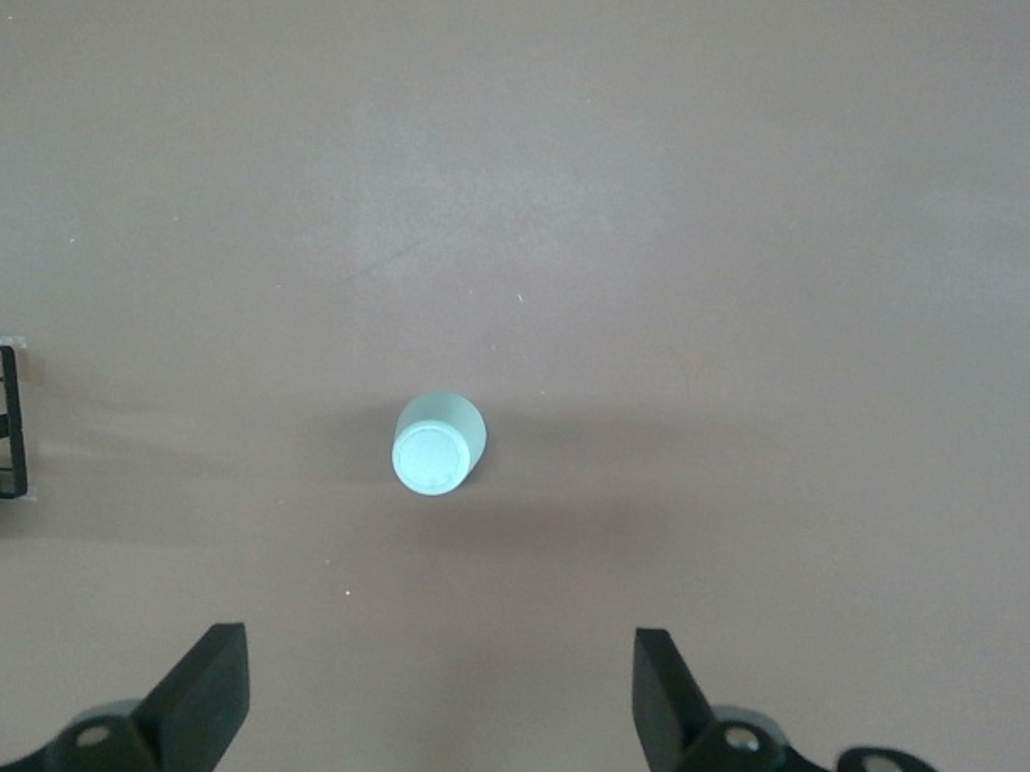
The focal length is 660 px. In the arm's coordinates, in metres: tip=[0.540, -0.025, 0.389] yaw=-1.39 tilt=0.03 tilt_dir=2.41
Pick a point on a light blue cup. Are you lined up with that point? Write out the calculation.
Light blue cup: pixel (440, 443)
Spot straight below the gripper: (485, 412)
Gap right in the image ~ -0.031 m
Gap up in the image ~ -0.010 m
Image right, in the arm's axes = (cos(yaw), sin(yaw)) = (cos(-1.39), sin(-1.39)) = (0.180, -0.984)
Image up, in the arm's axes = (-sin(yaw), cos(yaw)) = (0.984, 0.180)
Move = gap right * image right + gap up * image up = -0.031 * (0.180, -0.984) + (-0.010) * (0.984, 0.180) = (-0.015, 0.029) m
Target = tip + move = (0.540, -0.025) + (-0.015, 0.029) = (0.525, 0.004) m
Distance to move = sqrt((-0.015)**2 + 0.029**2) = 0.033 m
Lined up (within 0.02 m)? 0.033 >= 0.02, so no
